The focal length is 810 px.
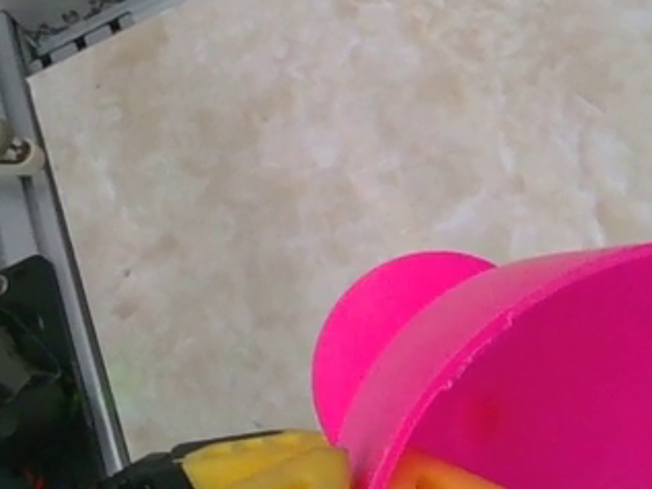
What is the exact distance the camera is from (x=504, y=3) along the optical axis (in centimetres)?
51.9

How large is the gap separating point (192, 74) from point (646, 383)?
47.3 centimetres

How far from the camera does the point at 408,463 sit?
3.40 inches

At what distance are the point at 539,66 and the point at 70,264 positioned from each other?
327mm

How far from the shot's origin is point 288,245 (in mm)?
499

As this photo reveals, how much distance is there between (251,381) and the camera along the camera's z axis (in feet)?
1.561

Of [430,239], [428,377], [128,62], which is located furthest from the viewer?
[128,62]

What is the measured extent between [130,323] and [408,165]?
0.197 meters

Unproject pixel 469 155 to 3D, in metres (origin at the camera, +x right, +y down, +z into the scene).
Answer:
(0.088, -0.055, 0.490)

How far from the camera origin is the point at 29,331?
0.500 m

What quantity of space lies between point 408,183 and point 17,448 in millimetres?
271

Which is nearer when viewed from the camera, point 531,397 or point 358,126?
point 531,397

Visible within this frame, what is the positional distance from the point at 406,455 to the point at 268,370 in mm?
391

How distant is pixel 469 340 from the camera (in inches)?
3.26

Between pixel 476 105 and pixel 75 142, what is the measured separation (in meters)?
0.276

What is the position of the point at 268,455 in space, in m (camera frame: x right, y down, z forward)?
(-0.018, 0.068, 0.268)

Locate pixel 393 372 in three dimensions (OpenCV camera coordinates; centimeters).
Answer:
(0.8, 1.5, 9.8)

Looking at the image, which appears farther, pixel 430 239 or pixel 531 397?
pixel 430 239

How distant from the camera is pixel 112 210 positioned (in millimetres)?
538

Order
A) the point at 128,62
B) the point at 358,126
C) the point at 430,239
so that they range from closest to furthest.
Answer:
1. the point at 430,239
2. the point at 358,126
3. the point at 128,62

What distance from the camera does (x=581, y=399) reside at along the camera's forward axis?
0.137m

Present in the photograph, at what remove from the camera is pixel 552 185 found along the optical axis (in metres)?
0.471

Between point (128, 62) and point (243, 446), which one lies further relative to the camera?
point (128, 62)
